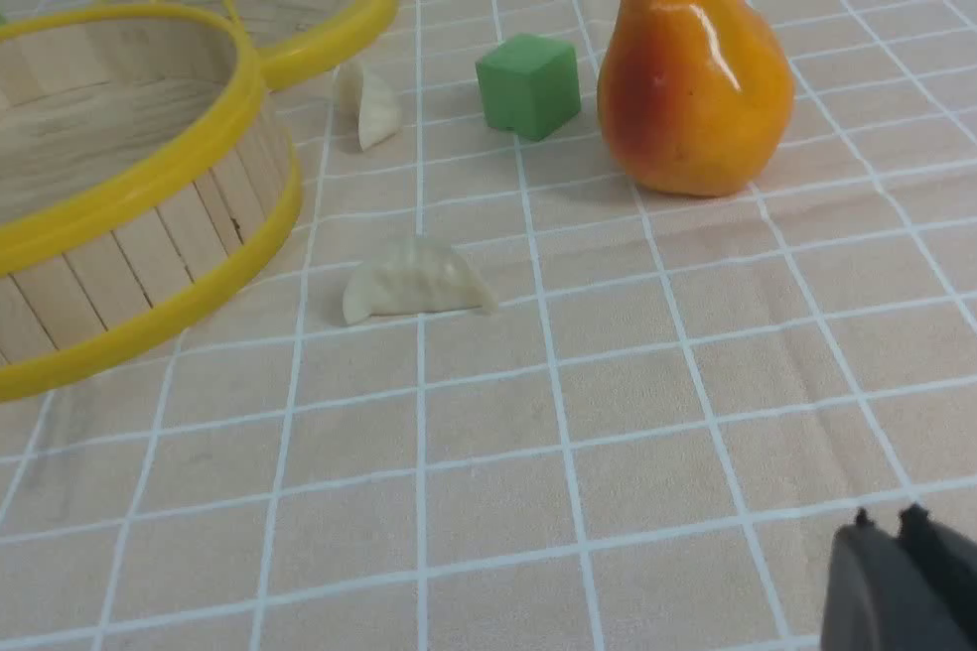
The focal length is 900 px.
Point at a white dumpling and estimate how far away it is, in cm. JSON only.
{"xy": [419, 279], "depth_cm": 36.2}
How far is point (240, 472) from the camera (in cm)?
30.8
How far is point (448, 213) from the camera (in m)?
0.405
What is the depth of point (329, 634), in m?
0.257
